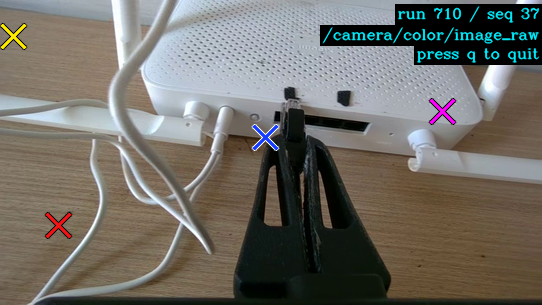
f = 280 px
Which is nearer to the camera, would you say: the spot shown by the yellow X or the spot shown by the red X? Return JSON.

{"estimate": "spot shown by the red X"}

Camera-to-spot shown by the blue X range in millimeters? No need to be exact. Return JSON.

{"estimate_mm": 185}

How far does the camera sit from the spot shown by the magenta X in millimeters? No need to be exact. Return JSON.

{"estimate_mm": 164}

